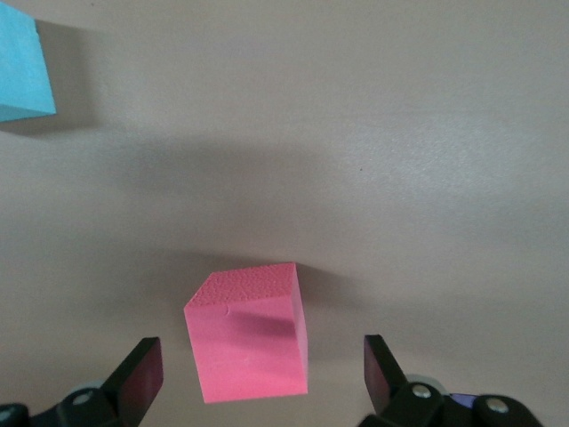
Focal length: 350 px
[request] If the red block near (250, 345) and the light-blue cube near (24, 65) are sorted by x with reverse=True, which ends up last, the red block near (250, 345) or the light-blue cube near (24, 65)?
[reply] The light-blue cube
[request] Scanning the image column by column from left to right, which do you reach first, the red block near (250, 345) or the light-blue cube near (24, 65)?
[reply] The light-blue cube
[request] A caption banner slides in from one edge of the photo. From which edge, bottom or top, must it come to cover the red block near (250, 345) before the light-blue cube near (24, 65)?
[reply] Bottom
